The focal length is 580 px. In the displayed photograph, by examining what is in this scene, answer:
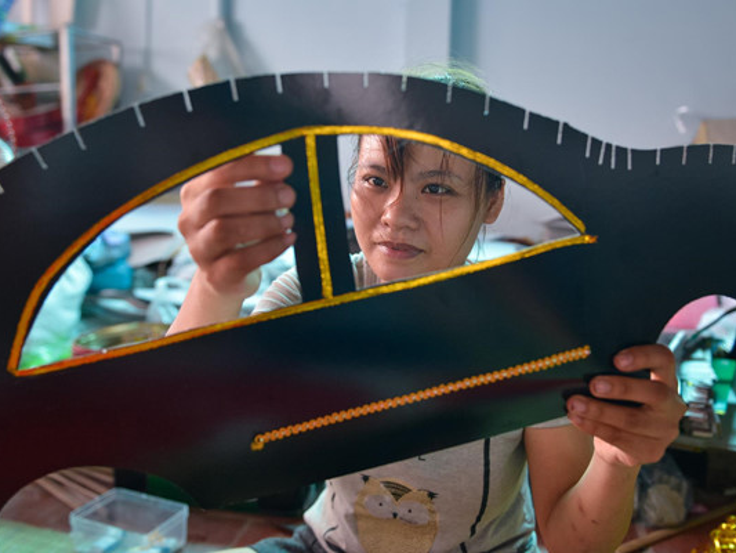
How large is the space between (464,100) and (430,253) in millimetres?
145

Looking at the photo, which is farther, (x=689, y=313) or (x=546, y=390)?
(x=689, y=313)

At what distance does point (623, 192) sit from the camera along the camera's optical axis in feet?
1.57

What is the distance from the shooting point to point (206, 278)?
47 cm

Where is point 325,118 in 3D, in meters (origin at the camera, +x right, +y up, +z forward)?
(-0.03, 0.11, 0.42)

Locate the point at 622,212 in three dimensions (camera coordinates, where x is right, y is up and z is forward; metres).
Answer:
(0.21, 0.05, 0.48)

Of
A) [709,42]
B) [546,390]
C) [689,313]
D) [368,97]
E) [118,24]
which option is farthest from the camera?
[118,24]

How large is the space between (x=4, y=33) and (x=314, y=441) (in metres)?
3.05

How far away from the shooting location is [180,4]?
3.16 meters

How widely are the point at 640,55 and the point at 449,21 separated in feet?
2.71

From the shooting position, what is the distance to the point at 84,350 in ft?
4.74

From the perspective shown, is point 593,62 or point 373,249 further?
point 593,62

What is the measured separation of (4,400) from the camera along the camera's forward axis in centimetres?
44

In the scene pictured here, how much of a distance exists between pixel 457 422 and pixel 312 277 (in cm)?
19

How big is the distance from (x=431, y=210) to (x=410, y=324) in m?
0.11

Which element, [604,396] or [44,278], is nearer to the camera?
[44,278]

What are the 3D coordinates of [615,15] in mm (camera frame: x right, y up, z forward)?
(1032, 1087, 2402)

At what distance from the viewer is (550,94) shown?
2.54 m

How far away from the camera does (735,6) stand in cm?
228

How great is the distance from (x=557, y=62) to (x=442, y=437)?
93.6 inches

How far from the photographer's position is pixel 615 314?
51 centimetres

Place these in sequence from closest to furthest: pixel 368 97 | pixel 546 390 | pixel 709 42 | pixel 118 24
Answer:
1. pixel 368 97
2. pixel 546 390
3. pixel 709 42
4. pixel 118 24

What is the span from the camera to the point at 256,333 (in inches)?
18.0
